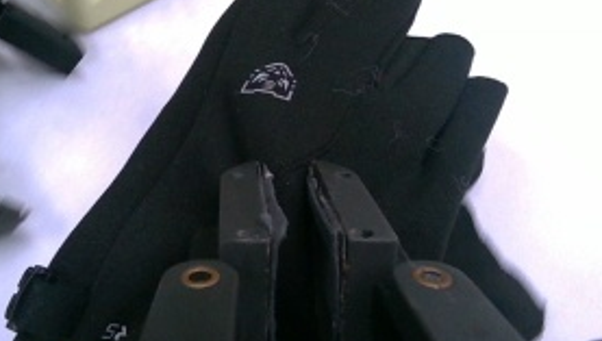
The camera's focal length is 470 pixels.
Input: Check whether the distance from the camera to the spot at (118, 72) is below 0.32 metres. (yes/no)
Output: Yes.
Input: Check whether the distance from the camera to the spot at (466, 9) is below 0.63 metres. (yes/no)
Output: Yes.
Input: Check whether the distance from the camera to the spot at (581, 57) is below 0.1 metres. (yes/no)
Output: No.
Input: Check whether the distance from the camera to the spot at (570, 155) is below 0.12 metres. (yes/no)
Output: No.
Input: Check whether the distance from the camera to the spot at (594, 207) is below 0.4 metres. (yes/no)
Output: Yes.
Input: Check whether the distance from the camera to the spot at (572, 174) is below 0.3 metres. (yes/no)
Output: Yes.
